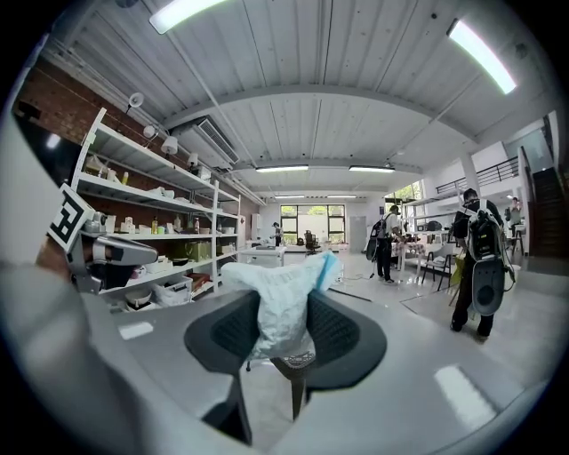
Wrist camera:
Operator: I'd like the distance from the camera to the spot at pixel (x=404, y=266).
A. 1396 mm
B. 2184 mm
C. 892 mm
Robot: B
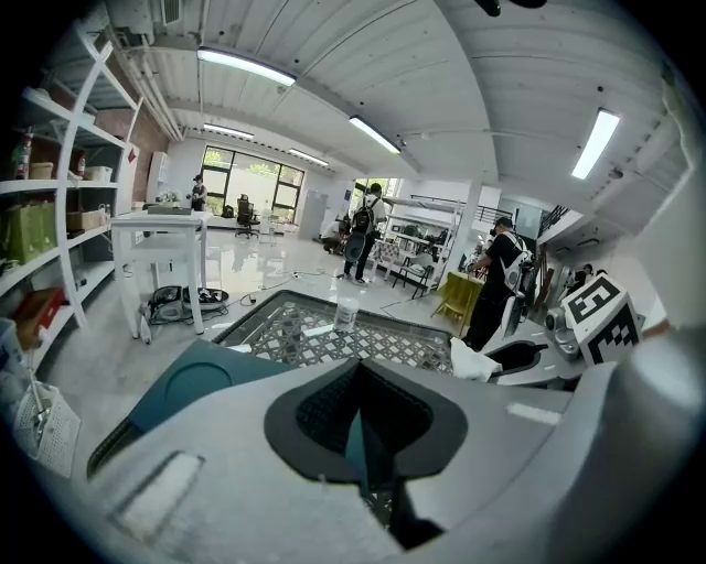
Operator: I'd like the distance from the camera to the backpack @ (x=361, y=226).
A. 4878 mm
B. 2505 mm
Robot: B
